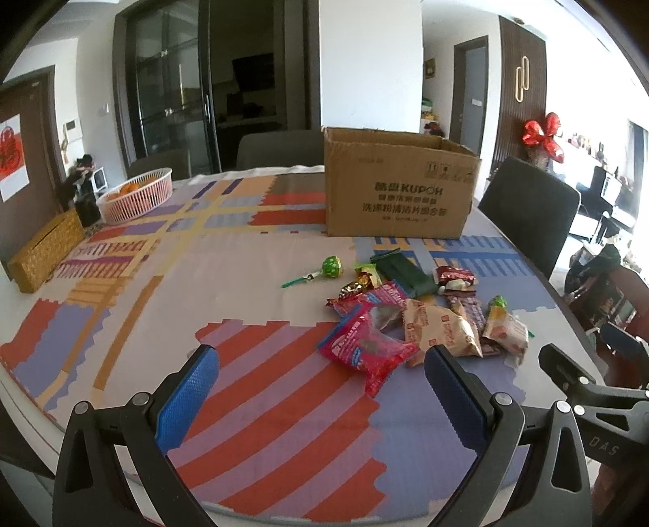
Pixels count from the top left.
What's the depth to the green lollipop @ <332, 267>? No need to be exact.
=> It's 0.30 m away.
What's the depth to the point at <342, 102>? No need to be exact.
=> It's 1.19 m away.
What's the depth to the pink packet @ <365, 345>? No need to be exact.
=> It's 0.20 m away.
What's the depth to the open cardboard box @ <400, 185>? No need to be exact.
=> It's 0.32 m away.
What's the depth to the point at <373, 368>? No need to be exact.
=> It's 0.18 m away.
